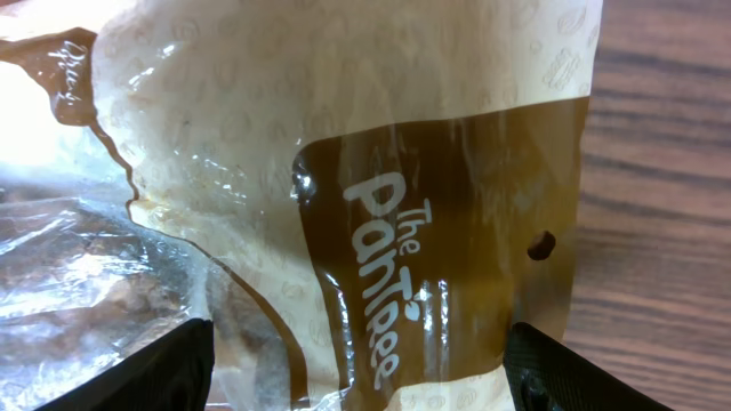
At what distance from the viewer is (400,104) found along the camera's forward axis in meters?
0.080

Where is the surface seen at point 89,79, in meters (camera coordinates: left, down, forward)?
(0.062, -0.028, 0.083)

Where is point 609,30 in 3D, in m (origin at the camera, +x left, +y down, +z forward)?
(-0.050, -0.035, 0.075)

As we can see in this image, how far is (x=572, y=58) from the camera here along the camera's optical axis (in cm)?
7.7

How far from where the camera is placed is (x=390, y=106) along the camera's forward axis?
0.264ft

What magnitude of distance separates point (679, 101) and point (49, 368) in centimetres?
18.4

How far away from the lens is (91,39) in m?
0.082

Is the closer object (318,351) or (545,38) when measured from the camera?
(545,38)

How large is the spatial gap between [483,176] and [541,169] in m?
0.015

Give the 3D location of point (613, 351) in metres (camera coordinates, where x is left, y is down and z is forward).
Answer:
(-0.075, 0.044, 0.109)

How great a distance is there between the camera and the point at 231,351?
10.6cm

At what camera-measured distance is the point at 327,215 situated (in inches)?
3.45

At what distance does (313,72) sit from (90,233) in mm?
75

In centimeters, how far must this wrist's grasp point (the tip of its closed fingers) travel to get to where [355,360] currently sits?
0.9

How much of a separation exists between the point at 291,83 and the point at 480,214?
5.3 centimetres

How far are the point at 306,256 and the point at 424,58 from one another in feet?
0.175

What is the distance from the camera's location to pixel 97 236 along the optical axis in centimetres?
9.9

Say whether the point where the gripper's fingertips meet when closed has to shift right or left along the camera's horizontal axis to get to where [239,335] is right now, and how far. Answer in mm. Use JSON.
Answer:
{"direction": "left", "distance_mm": 34}

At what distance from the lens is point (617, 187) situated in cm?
8.8

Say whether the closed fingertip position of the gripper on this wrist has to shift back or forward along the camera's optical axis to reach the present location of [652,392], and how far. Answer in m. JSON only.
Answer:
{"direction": "forward", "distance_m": 0.019}

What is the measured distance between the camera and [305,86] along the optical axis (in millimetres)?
80

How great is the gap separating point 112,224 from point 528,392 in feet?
0.363

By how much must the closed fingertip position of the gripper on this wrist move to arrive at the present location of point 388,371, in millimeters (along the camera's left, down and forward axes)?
(-8, 11, 7)
